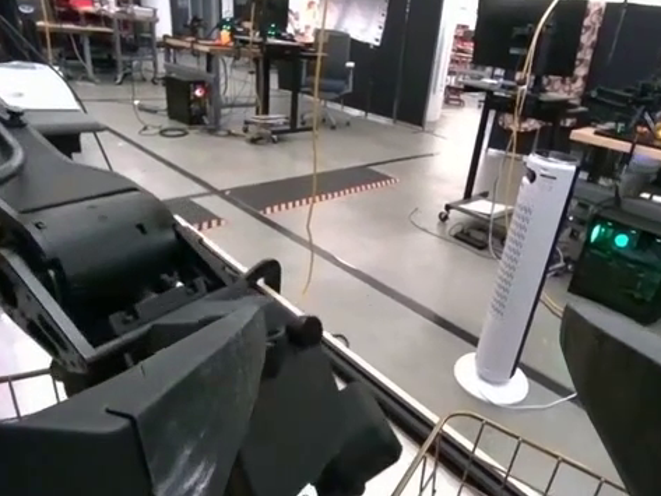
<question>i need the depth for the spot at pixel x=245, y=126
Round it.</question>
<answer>about 505 cm</answer>
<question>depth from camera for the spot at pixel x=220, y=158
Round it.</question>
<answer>about 425 cm</answer>
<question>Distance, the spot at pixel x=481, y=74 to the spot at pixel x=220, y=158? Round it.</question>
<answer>about 237 cm</answer>
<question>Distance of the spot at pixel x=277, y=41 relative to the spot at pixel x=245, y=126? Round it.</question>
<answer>about 94 cm</answer>
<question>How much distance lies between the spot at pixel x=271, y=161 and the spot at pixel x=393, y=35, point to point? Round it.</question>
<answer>about 252 cm</answer>
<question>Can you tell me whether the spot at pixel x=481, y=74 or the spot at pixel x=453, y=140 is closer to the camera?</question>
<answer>the spot at pixel x=481, y=74</answer>
